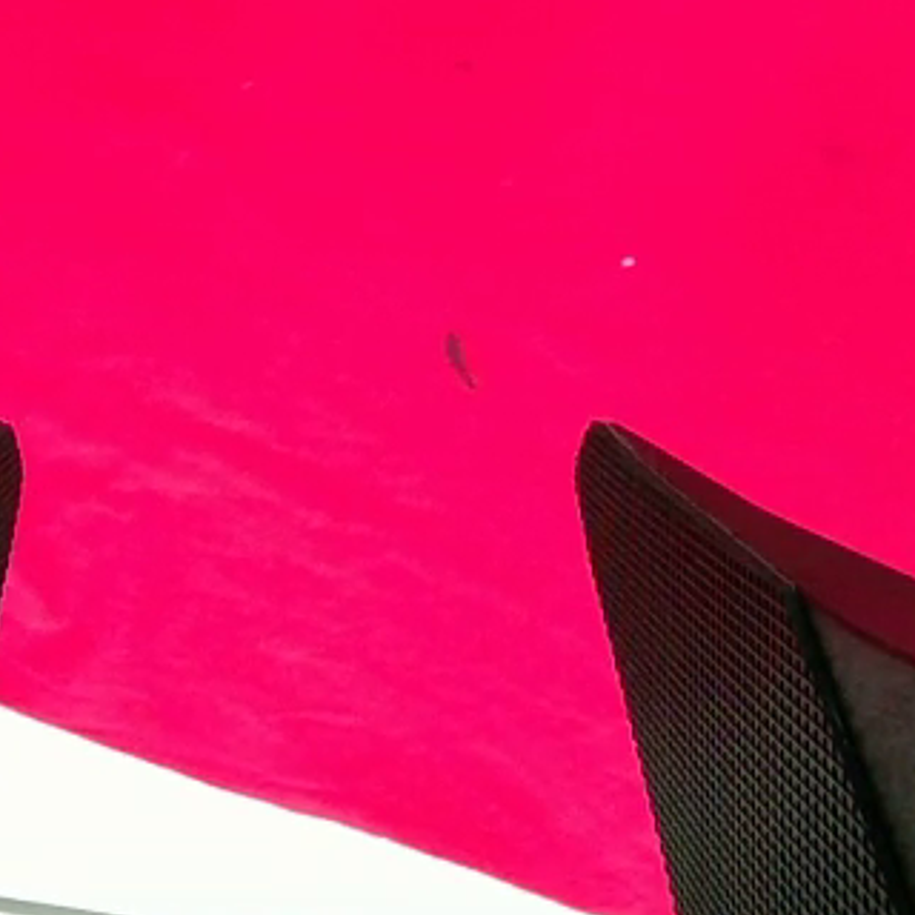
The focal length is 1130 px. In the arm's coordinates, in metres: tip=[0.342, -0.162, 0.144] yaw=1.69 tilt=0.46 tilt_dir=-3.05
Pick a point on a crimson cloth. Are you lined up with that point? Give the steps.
Crimson cloth: at (290, 67)
Where the gripper would land: (292, 172)
Error right in the picture ≈ 0.000 m
Error up in the picture ≈ 0.026 m
Picture right, in the arm's axes = (cos(yaw), sin(yaw)) = (cos(1.69), sin(1.69)) = (-0.119, 0.993)
Picture up, in the arm's axes = (-sin(yaw), cos(yaw)) = (-0.993, -0.119)
Move = error right × picture right + error up × picture up = 0.000 × (-0.119, 0.993) + 0.026 × (-0.993, -0.119) = (-0.026, -0.003) m
New position = tip + move = (0.342, -0.162) + (-0.026, -0.003) = (0.316, -0.165) m
Length of the move = √((-0.026)² + (-0.003)²) = 0.026 m
Lined up (within 0.02 m)? 0.026 ≥ 0.02, so no
